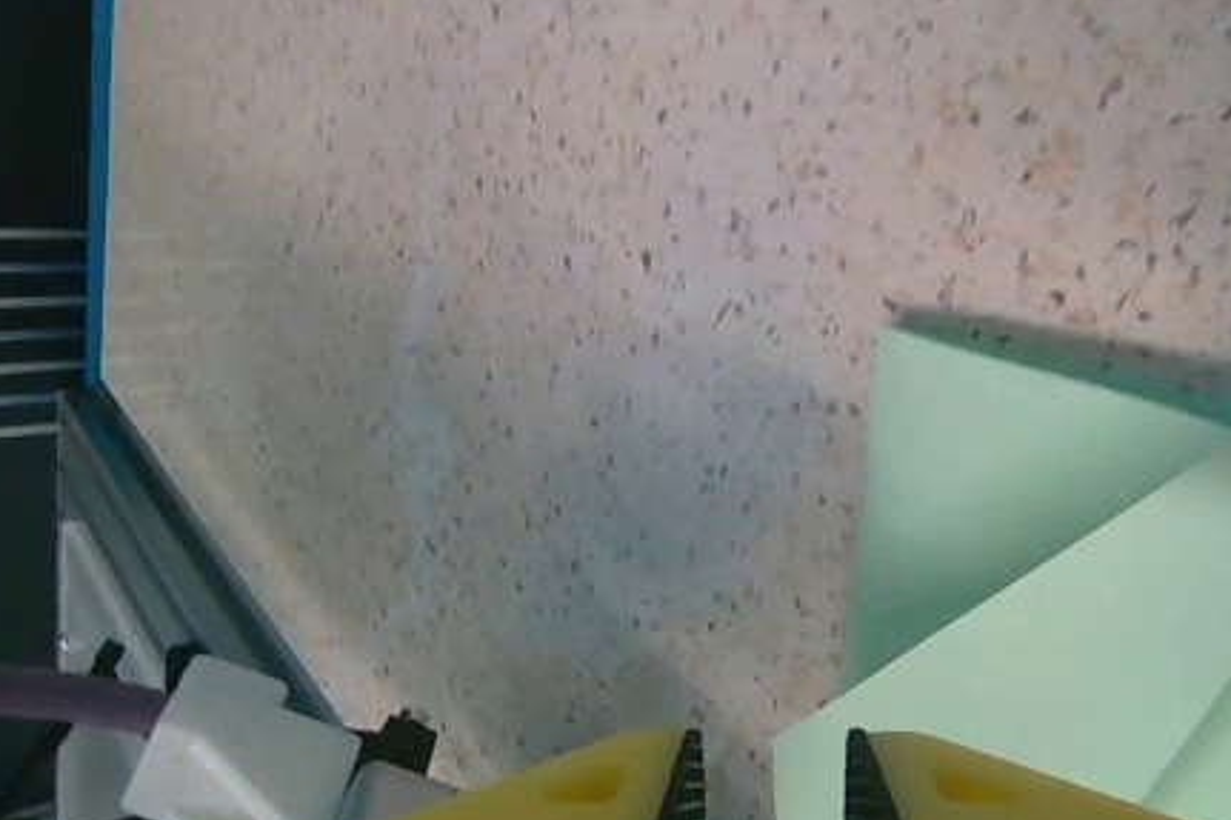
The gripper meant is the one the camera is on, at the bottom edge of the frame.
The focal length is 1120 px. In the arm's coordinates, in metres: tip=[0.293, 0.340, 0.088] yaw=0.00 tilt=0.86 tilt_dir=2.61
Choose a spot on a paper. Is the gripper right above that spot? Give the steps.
Paper: pixel (1181, 615)
Spot straight below the gripper: (1168, 611)
Gap right in the image: about 0.002 m
Gap up in the image: about -0.001 m
Image right, in the arm's axes = (cos(yaw), sin(yaw)) = (cos(0.00), sin(0.00)) = (1.000, 0.000)
Image up, in the arm's axes = (-sin(yaw), cos(yaw)) = (0.000, 1.000)
Move = gap right * image right + gap up * image up = 0.002 * (1.000, 0.000) + (-0.001) * (0.000, 1.000) = (0.002, -0.001) m
Goal = tip + move = (0.293, 0.340) + (0.002, -0.001) = (0.295, 0.339) m
Length of the move = sqrt(0.002^2 + (-0.001)^2) = 0.002 m
Lined up (within 0.02 m)? 0.002 < 0.02, so yes
